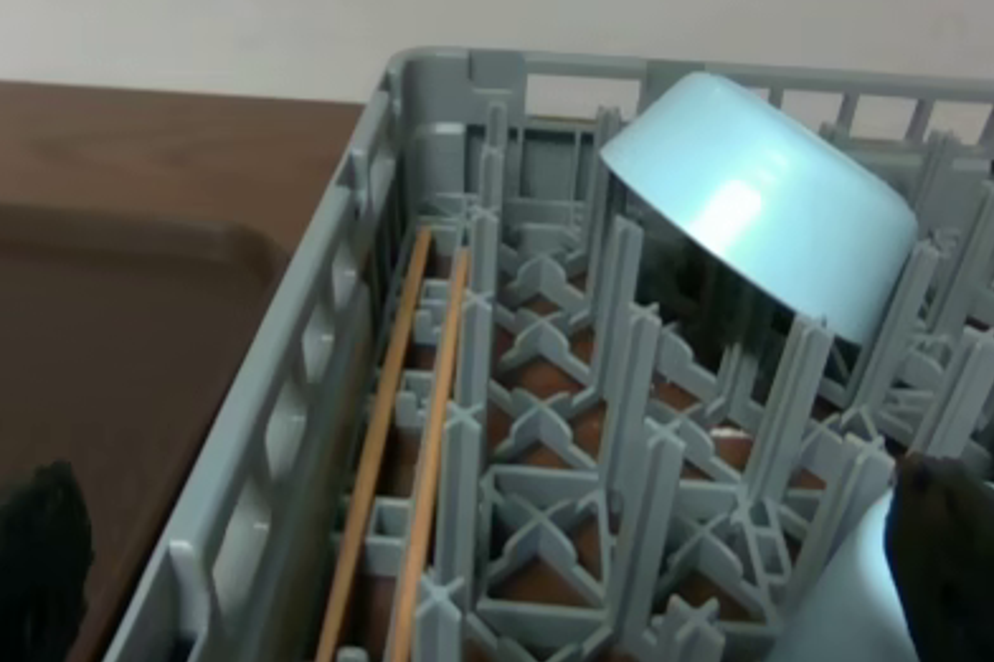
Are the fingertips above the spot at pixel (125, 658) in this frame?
Yes
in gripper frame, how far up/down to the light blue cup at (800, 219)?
3.4 cm down
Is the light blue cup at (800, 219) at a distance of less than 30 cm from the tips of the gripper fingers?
Yes
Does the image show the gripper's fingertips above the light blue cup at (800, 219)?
No
